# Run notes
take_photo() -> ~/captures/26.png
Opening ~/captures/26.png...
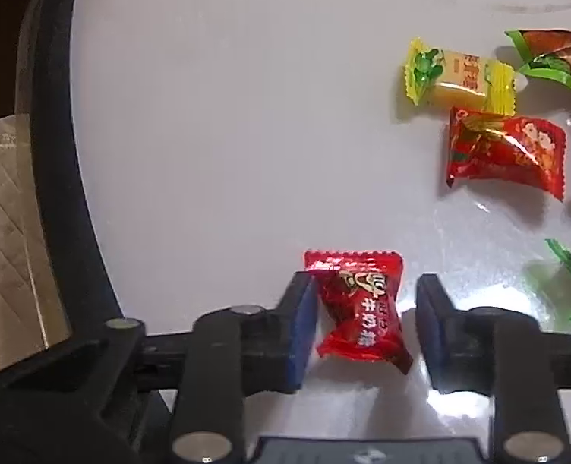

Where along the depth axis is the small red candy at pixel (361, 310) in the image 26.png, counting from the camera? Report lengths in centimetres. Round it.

I'd say 16 cm.

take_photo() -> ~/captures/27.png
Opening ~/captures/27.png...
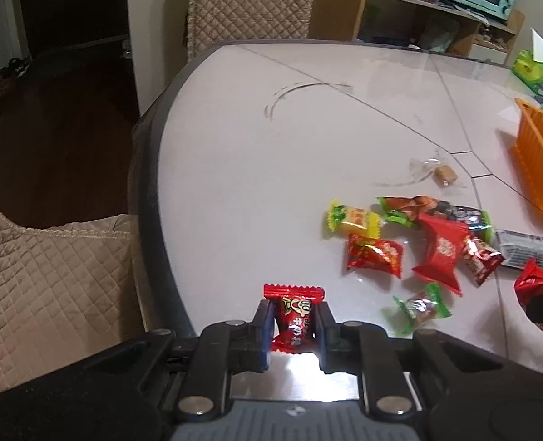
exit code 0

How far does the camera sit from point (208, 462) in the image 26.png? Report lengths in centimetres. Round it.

Maybe 6 cm.

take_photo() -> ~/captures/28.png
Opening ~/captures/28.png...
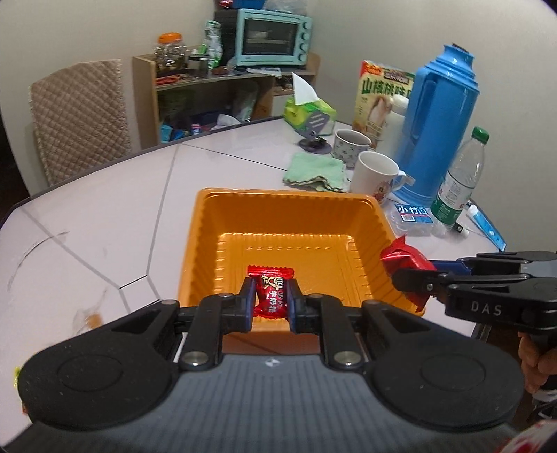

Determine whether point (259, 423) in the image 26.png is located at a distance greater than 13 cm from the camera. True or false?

true

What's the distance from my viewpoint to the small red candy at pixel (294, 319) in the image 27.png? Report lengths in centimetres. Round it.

14 cm.

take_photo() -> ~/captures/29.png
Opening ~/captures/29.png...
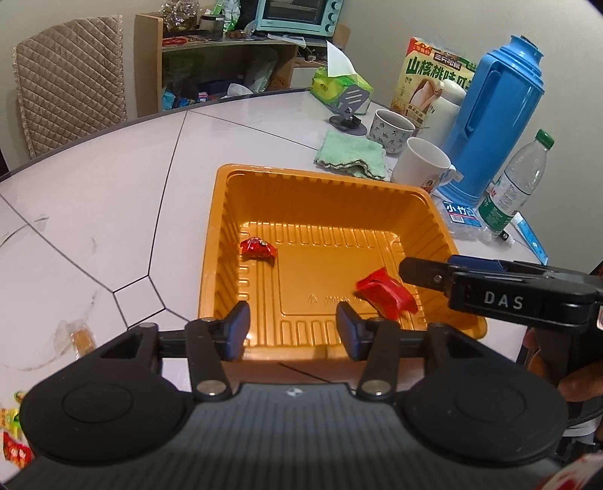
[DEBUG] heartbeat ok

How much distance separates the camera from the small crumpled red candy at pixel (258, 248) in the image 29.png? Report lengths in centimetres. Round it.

Estimated at 30 cm.

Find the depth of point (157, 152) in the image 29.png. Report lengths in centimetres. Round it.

Roughly 40 cm from the viewpoint.

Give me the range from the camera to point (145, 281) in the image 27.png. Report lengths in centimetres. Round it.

Depth: 24 cm.

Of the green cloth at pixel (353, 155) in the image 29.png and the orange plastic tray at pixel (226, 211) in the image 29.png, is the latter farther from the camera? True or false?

false

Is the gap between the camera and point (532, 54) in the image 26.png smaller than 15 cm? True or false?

false

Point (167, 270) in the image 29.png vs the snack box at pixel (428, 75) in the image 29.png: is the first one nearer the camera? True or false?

true

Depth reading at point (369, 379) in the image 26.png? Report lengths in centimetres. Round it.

Estimated at 17 cm.

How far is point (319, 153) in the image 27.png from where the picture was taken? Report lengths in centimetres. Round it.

35 cm, roughly.

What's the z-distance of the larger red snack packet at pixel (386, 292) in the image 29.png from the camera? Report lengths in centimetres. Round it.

Depth: 28 cm.

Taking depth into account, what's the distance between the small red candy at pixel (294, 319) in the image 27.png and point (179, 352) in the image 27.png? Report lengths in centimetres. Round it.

I'd say 7 cm.

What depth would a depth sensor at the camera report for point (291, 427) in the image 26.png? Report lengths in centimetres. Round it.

16 cm or so.

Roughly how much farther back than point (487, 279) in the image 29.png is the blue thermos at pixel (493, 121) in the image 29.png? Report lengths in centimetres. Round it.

Approximately 24 cm.

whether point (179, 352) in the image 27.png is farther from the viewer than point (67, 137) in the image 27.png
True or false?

false

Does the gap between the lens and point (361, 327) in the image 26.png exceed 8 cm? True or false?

true

